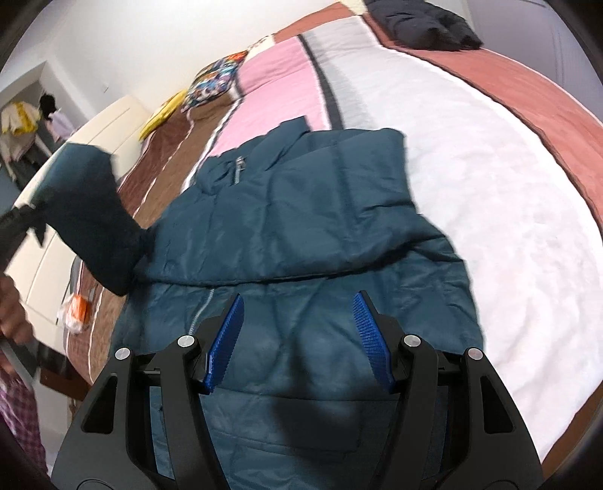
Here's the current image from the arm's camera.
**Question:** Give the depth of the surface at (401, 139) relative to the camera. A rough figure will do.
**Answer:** 0.24 meters.

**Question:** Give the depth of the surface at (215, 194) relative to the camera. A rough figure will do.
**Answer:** 0.37 meters.

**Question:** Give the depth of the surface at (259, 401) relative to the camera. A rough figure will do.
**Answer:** 0.16 meters.

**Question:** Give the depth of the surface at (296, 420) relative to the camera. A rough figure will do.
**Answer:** 0.14 meters.

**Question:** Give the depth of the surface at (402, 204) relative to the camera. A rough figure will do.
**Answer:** 0.20 meters.

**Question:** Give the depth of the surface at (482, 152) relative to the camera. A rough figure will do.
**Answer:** 0.21 meters.

